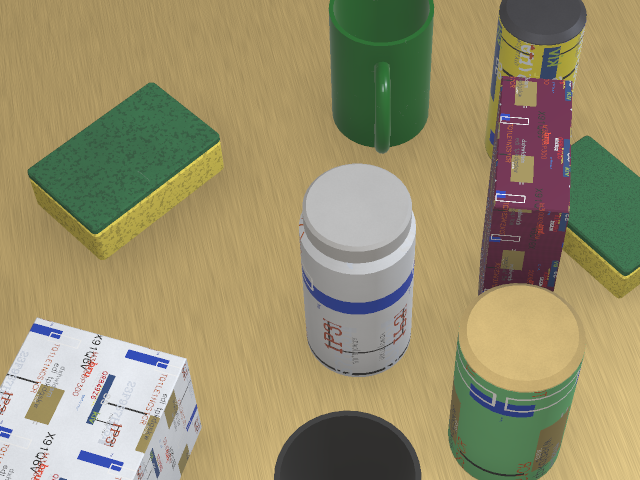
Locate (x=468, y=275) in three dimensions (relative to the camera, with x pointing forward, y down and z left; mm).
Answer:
(864, 23, -96)

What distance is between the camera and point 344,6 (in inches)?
35.09

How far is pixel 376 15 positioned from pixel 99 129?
0.664 feet

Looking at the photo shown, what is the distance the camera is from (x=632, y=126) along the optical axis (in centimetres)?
93.2

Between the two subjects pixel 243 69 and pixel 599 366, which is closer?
pixel 599 366

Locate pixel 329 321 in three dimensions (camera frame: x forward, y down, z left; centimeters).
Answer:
(77.3, 4.7, -0.5)

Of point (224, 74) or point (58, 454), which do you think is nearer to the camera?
point (58, 454)

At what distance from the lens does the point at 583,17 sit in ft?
2.663

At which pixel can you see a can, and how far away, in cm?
(514,381), 68.1 cm

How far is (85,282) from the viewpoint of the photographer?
870 millimetres

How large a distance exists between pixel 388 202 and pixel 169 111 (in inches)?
9.22

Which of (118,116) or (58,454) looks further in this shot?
(118,116)

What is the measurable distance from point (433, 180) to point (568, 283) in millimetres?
118

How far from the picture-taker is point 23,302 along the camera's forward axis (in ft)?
2.830

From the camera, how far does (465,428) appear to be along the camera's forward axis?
74.3 centimetres

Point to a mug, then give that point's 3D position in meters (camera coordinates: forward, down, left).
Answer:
(380,69), at (0.851, -0.108, -0.038)

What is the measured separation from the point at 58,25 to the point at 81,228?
0.212 meters

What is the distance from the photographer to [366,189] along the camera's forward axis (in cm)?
73.3

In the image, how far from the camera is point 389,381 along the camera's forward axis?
2.694 ft
